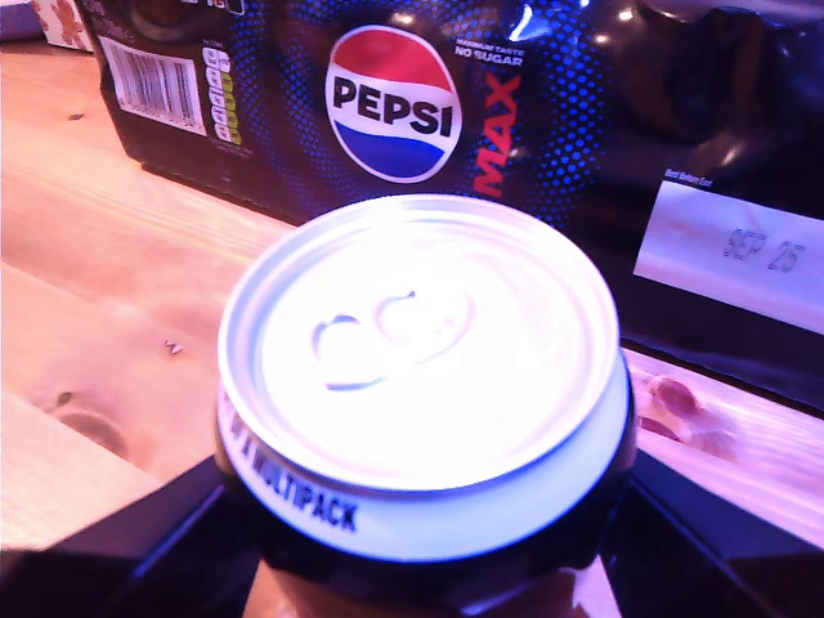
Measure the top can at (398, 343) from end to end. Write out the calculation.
True size: about 5.3 cm
Opposite edges: (219, 343), (618, 343)
Size in pixels = 618 - 219 = 399 px
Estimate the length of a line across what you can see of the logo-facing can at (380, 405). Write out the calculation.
True size: about 5.6 cm
Opposite edges: (217, 407), (630, 403)
Size in pixels = sqrt((630 - 217)^2 + (407 - 403)^2) = 413 px
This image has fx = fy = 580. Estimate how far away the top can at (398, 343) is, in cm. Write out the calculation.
Distance = focal length * true size / size in pixels = 580 * 5.3 / 399 = 7.7 cm
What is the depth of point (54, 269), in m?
0.268
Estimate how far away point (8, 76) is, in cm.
42.7
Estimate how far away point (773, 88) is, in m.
0.154
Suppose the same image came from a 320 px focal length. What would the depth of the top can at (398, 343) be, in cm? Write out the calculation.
Distance = focal length * true size / size in pixels = 320 * 5.3 / 399 = 4.3 cm
